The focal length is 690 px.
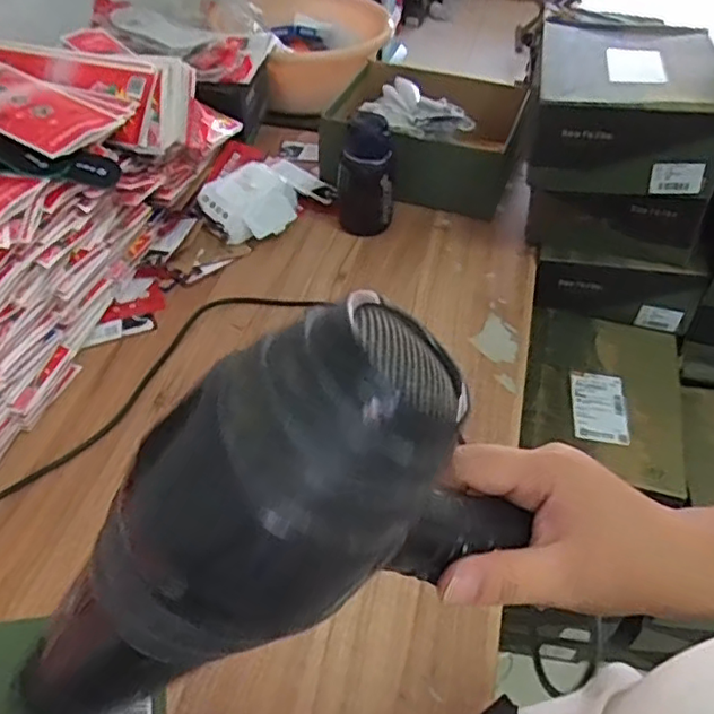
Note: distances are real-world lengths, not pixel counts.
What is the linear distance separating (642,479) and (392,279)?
1.518 feet

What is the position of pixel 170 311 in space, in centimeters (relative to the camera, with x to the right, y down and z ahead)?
(-27.9, -6.8, 103.3)

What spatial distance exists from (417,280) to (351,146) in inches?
9.16

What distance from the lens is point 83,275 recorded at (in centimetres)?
93.0

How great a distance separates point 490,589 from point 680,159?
2.818 ft

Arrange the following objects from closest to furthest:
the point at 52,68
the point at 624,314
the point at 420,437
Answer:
the point at 420,437 → the point at 52,68 → the point at 624,314

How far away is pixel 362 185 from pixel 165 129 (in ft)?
1.022

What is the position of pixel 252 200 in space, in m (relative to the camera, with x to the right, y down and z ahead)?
(-0.169, -0.252, 1.116)

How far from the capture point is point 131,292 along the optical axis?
3.386ft

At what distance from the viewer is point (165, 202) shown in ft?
3.563

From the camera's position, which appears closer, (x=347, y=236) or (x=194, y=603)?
(x=194, y=603)

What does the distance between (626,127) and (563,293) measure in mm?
291

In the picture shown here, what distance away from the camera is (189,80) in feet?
3.561

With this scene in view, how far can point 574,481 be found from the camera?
11.67 inches

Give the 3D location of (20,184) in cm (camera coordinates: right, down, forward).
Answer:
(-39.5, -20.2, 81.2)

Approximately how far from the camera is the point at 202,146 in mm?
1126

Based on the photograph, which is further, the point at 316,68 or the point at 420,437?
the point at 316,68

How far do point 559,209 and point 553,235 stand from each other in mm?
56

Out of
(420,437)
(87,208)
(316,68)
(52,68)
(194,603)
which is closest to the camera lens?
(420,437)

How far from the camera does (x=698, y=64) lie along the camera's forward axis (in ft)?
3.290

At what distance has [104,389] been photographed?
36.47 inches

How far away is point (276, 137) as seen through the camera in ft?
4.552
